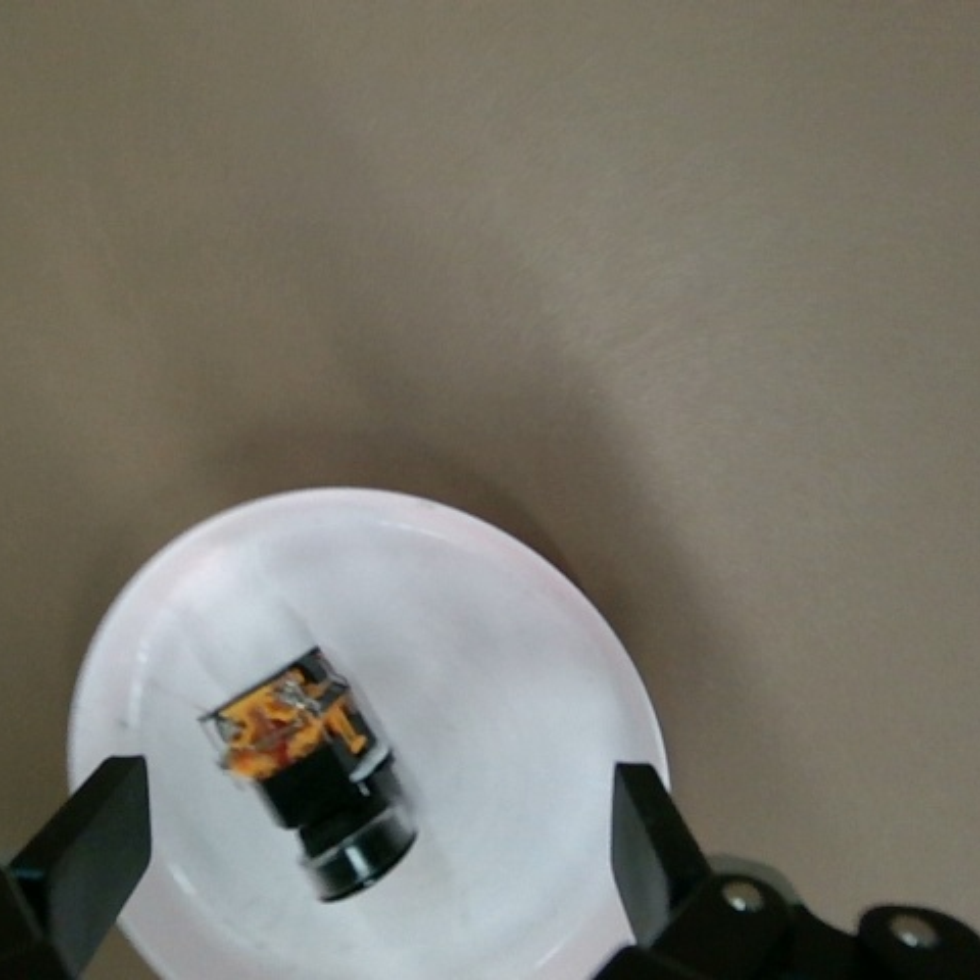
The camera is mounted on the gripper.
Prompt: How far left or right should I steer the arm to line up with the switch located at <311, 768> (centimetres)? Tell me briefly.
Response: Something like 2.5 centimeters left.

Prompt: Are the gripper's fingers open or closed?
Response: The gripper's fingers are open, with a wide gap between them.

Prompt: Tell me how much farther the gripper must advance to line up with the plate located at <476, 613>. Report lengths in centimetres. Tell me briefly.
Response: 7.4 centimeters.

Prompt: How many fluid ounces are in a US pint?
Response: There are 16 US fluid ounces in a US pint.

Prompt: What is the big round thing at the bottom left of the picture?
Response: It is a white plate.

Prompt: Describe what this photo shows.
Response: A small black and orange part with a round end lies on a white plate on a brownish surface, with a black gripper's fingers on either side.

Prompt: Before grasping the plate located at <476, 613>, what lateral and vertical alignment move is needed (centimetres)? Use a full sentence.
Response: Move 2.2 centimeters right and 1.6 centimeters up to align with the plate located at <476, 613>.

